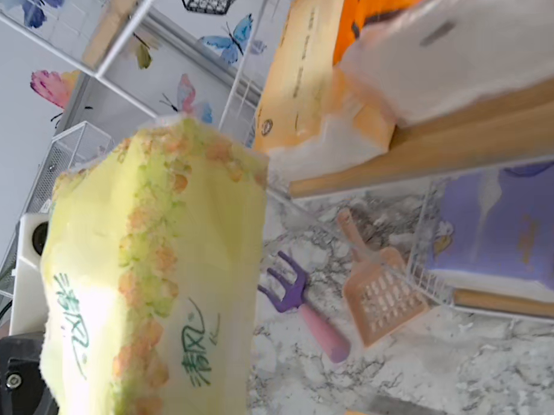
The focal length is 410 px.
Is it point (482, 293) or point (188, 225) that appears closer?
point (188, 225)

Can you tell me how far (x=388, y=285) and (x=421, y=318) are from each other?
56mm

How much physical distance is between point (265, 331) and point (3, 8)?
69.2cm

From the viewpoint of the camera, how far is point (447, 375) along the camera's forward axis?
43.5 cm

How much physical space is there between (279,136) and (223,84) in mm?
695

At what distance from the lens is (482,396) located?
1.333 ft

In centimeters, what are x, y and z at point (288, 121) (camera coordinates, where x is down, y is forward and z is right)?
(-5.0, 27.7, 0.4)

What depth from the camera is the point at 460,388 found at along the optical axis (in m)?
0.421

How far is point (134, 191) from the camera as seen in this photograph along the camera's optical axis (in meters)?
0.104

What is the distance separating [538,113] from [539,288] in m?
0.215

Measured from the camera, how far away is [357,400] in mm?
487

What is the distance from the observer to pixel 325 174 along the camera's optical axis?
11.17 inches

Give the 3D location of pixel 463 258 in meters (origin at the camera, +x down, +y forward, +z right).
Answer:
(0.045, 0.396, 0.158)

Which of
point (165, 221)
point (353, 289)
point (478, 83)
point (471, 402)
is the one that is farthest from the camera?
point (353, 289)

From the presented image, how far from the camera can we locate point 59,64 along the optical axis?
71.6 centimetres

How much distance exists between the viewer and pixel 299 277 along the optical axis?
64.1cm

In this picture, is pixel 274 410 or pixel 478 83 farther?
pixel 274 410

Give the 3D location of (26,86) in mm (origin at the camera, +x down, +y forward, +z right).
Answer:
(-206, 676, -452)

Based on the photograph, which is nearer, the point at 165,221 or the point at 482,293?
the point at 165,221

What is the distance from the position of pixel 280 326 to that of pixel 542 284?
0.357 m

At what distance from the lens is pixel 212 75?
91.4cm

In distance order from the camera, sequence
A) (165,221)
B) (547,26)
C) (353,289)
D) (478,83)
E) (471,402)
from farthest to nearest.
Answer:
(353,289)
(471,402)
(478,83)
(547,26)
(165,221)

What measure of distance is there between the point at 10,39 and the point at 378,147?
714 mm
